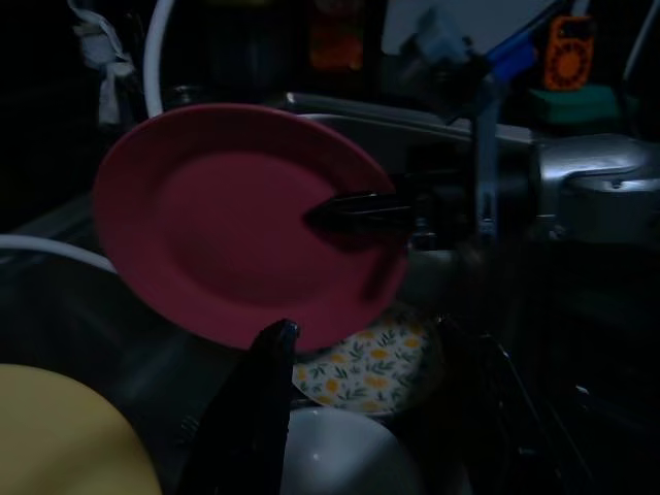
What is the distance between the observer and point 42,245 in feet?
1.00

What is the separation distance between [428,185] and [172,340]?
0.31 m

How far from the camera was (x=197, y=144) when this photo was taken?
0.25 meters

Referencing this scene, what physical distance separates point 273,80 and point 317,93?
6.6 centimetres

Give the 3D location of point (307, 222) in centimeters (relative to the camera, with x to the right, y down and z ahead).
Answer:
(-1.8, -1.8, 27.9)

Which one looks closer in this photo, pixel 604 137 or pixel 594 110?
pixel 604 137

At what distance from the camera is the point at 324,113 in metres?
0.58

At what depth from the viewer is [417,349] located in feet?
1.34

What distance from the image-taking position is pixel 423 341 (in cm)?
41.1

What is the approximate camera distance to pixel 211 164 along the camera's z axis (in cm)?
26.1

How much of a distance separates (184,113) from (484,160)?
16.5 centimetres

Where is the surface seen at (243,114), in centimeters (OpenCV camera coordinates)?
(-5.0, -7.3, 22.7)

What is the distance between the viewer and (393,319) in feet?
1.46

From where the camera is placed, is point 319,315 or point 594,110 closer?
point 319,315

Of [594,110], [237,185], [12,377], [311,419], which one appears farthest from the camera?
[594,110]

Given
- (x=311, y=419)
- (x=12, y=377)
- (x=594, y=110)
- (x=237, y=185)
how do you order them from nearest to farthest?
(x=12, y=377) < (x=237, y=185) < (x=311, y=419) < (x=594, y=110)

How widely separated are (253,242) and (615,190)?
0.710ft

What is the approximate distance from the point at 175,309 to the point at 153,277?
2.9 centimetres

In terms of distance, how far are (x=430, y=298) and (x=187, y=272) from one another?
0.853 feet

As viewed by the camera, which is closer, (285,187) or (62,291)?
(285,187)

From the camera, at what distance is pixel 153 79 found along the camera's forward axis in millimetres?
247

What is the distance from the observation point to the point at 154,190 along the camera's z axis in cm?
27.1

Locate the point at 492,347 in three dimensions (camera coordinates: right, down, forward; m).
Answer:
(0.032, 0.020, 0.085)
